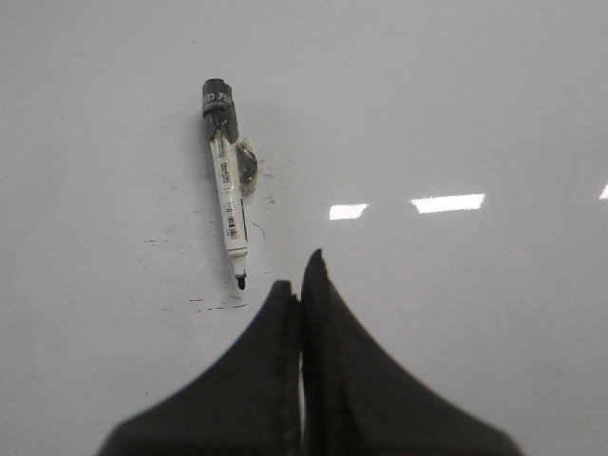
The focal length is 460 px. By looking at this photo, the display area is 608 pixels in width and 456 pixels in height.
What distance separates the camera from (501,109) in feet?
1.103

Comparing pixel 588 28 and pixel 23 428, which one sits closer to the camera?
pixel 23 428

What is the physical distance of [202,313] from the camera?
31.8cm

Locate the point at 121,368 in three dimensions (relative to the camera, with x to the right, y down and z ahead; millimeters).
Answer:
(-123, 107, 313)

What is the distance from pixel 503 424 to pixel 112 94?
13.82 inches

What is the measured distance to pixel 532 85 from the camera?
0.337 meters

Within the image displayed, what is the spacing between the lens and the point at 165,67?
0.328 meters

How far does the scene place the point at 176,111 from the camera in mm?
326

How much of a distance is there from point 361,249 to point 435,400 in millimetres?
261

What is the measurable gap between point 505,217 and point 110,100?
28.8 cm

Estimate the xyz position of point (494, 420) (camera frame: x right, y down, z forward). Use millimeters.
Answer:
(129, 145, 320)

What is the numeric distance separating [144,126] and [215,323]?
0.144 metres

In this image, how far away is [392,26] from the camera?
33.8cm

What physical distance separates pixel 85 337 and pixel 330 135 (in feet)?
0.706

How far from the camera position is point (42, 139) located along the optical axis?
32.0cm

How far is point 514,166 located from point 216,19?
0.236 meters

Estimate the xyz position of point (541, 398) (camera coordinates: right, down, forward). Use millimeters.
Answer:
(162, 131, 321)

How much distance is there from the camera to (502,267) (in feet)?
1.077

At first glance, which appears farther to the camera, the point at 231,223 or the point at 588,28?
the point at 588,28

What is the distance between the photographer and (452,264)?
327 millimetres
